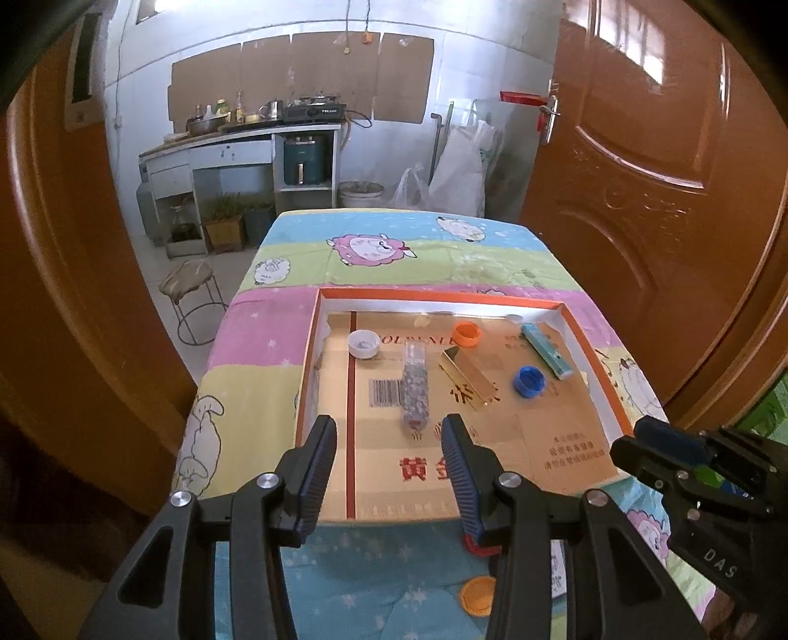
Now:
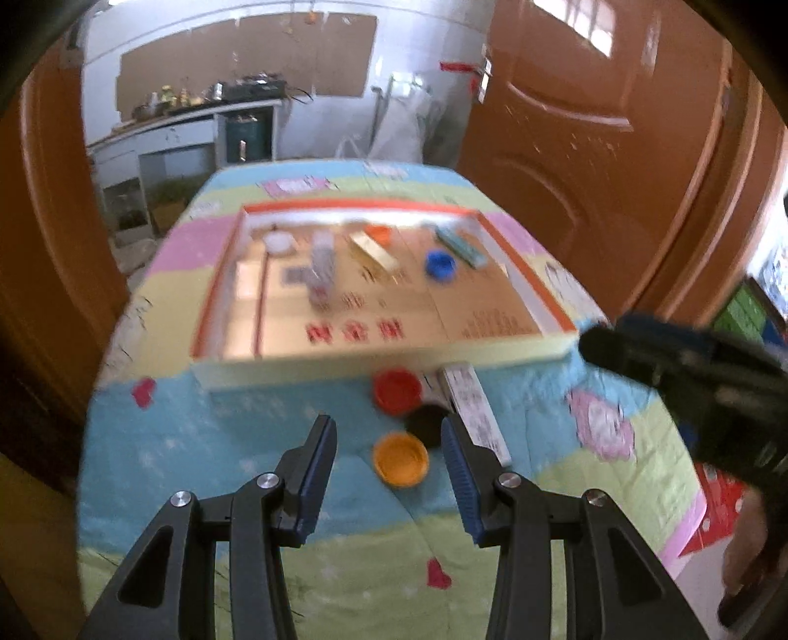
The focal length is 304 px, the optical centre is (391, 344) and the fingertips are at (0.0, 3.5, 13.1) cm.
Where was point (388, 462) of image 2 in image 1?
[471, 596]
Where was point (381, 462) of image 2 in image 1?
[465, 596]
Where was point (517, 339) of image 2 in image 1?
[590, 464]
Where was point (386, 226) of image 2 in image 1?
[472, 321]
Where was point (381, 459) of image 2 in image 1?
[466, 593]
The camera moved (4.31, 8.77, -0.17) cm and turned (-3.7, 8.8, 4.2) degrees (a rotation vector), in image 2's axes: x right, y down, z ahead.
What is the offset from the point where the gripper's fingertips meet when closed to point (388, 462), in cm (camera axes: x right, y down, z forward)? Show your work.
Same point in image 1: (471, 596)
Lens distortion: too large to triangulate
Estimated depth ≈ 16.1 cm
Right of the camera ≈ -0.2 cm
Down from the camera ≈ 6.6 cm
From the fingertips = (right, down, depth) − fingertips = (-0.2, 6.6, 16.1) − (0.0, 3.5, 13.1) = (-0.2, 3.1, 3.0) cm
Between the fingers? no
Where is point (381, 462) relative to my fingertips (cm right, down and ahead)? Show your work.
Same point in image 1: (465, 596)
Lens distortion: too large to triangulate
Estimated depth ≈ 16.0 cm
Right of the camera ≈ -0.6 cm
Down from the camera ≈ 6.6 cm
From the fingertips = (right, down, depth) − fingertips = (-0.6, 6.6, 16.0) − (0.0, 3.5, 13.1) = (-0.6, 3.1, 2.9) cm
Between the fingers? no
